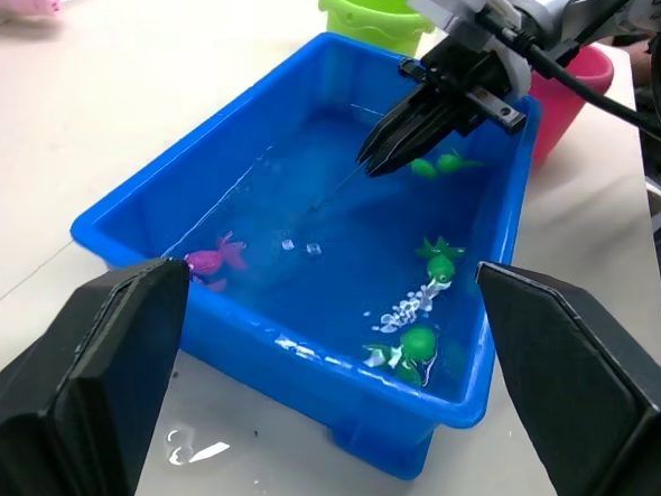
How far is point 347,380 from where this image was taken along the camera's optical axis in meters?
0.17

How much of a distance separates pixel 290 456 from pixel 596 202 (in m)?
0.36

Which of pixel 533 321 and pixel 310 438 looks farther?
pixel 310 438

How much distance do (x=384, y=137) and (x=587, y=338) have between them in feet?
0.84

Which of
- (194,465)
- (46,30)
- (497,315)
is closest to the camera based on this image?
(497,315)

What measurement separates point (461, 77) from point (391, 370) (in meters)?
0.18

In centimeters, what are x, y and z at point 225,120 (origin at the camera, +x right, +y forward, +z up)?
(-6.4, 26.3, 7.7)

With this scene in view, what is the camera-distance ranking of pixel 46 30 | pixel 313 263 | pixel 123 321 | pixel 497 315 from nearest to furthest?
pixel 123 321
pixel 497 315
pixel 313 263
pixel 46 30

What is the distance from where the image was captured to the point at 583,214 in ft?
1.29

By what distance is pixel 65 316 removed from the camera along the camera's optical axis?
2.53 inches

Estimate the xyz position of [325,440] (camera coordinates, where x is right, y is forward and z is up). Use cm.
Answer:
(-0.3, 22.3, -9.8)

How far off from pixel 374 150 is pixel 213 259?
0.14m

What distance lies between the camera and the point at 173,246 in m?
0.26

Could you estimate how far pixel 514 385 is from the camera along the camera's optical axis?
0.08m

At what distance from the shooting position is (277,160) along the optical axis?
342 millimetres

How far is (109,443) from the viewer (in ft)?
0.20

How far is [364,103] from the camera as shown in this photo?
392 millimetres

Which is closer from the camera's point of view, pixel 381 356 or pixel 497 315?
pixel 497 315

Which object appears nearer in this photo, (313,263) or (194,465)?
(194,465)

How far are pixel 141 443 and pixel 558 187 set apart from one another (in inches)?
16.98

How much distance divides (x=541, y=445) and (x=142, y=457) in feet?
0.22

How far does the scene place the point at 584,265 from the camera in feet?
1.13

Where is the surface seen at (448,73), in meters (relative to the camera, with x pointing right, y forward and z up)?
(0.073, 0.275, 0.109)
